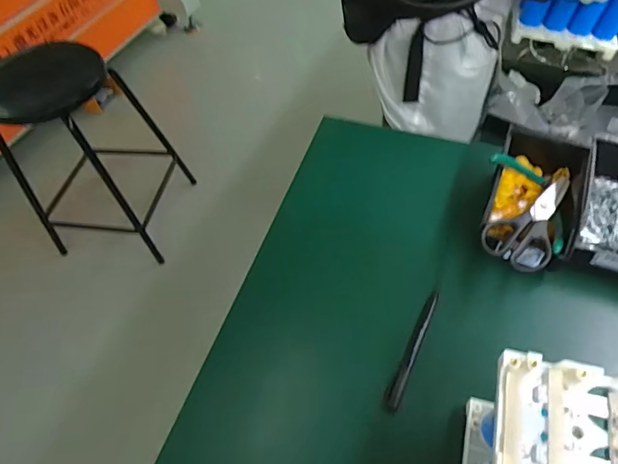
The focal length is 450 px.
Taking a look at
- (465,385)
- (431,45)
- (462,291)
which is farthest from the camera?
(431,45)

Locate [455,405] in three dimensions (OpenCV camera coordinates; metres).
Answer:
(0.153, 0.180, 0.460)

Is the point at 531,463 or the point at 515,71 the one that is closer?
the point at 531,463

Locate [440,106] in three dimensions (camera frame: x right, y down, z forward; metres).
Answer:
(0.259, -0.247, 0.868)

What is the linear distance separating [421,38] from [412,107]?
13.1cm

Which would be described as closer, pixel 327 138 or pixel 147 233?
pixel 327 138

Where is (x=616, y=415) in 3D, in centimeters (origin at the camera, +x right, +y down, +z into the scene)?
(21.9, 13.0, 30.7)

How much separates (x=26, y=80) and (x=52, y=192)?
0.679 meters

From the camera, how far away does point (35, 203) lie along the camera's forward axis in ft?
4.511

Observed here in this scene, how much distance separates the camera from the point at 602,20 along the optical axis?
0.762m

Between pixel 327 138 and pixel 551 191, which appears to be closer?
pixel 551 191

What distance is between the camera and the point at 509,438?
0.308 metres

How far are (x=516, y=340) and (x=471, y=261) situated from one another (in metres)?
0.108

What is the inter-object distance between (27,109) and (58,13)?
3.017 feet

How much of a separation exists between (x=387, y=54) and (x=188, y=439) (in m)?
0.735

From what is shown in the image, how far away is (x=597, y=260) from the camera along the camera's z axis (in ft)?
1.673

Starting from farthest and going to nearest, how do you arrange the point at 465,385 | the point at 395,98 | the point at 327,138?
the point at 395,98, the point at 327,138, the point at 465,385

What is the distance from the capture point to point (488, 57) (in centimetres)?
83.9

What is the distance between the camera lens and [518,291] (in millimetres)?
536

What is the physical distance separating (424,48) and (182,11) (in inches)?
79.92

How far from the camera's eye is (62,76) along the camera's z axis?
1.210 meters

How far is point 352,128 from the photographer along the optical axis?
715 mm

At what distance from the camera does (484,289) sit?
537mm
